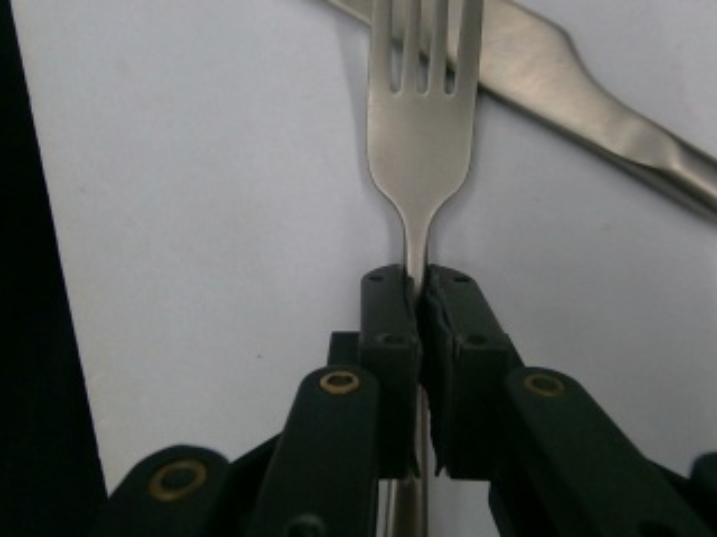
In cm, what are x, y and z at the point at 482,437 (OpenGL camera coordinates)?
(1.9, -2.5, -7.3)

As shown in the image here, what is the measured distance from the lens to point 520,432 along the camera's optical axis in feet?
0.20

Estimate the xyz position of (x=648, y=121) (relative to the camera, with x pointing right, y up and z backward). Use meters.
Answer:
(0.066, 0.034, -0.110)

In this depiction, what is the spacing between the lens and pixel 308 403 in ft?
0.21

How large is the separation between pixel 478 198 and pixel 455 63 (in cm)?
3.3

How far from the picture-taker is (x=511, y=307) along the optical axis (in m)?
0.11

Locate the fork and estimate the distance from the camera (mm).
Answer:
(422, 135), 87 mm

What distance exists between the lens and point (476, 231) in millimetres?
112

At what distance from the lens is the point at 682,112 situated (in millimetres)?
112

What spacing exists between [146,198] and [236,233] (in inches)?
0.87

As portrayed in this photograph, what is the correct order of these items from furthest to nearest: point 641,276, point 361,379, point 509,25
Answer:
point 641,276 → point 509,25 → point 361,379

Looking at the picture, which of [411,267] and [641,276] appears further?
[641,276]

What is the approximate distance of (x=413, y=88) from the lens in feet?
0.28

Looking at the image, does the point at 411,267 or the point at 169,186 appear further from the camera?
the point at 169,186

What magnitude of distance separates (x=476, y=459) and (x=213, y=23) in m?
0.11

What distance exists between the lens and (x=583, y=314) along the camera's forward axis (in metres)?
0.11

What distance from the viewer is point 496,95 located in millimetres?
95

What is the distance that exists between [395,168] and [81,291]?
7.7 centimetres
